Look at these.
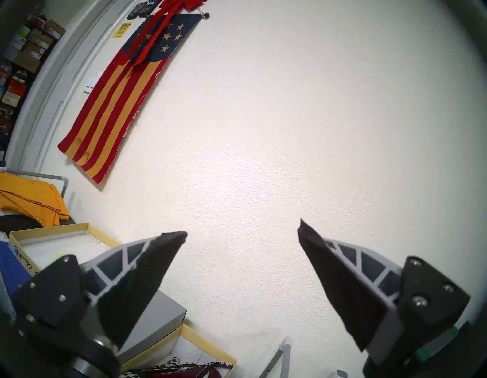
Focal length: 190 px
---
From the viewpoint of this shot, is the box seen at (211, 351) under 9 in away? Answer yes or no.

No

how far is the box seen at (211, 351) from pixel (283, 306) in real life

7.4 in

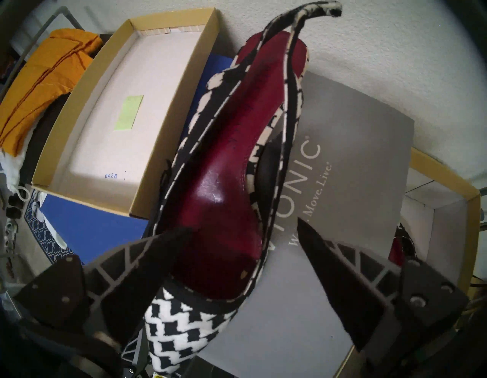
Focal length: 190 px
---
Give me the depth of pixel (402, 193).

5.3 in

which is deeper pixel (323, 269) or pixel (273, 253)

Pixel (273, 253)

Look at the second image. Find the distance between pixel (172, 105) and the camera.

6.2 in

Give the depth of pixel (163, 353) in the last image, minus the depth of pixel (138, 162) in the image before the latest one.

-18.1 in

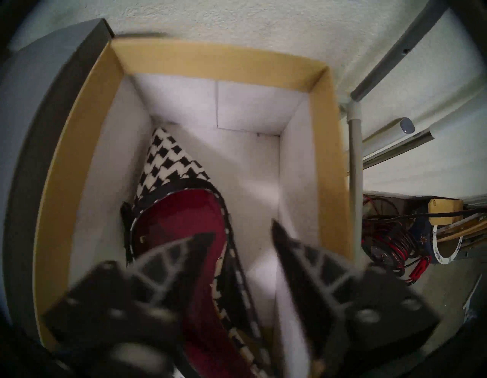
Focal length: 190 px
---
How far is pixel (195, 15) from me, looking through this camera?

5.8 in

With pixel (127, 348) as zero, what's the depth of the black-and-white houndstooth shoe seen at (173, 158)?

4.9 in

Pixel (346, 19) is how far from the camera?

5.1 in

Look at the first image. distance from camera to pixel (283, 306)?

15.2 in

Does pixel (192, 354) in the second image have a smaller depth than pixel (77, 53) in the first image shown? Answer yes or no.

Yes

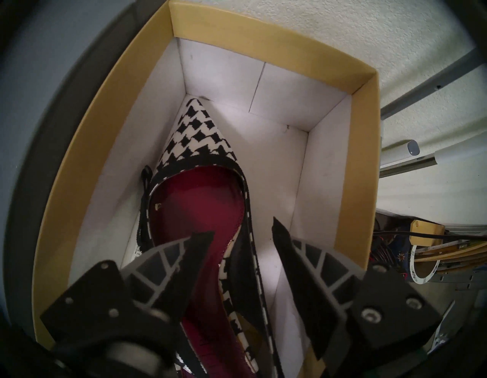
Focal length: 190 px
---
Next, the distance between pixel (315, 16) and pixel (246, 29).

3.1 in

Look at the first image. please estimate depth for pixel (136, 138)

22.5 in

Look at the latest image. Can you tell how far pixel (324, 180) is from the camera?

6.2 in

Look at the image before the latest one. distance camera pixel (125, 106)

5.4 in

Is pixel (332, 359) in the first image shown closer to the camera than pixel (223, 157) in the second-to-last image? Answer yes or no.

No

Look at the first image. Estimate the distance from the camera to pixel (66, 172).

26.0 in

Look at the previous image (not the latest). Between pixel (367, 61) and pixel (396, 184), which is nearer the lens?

Pixel (367, 61)

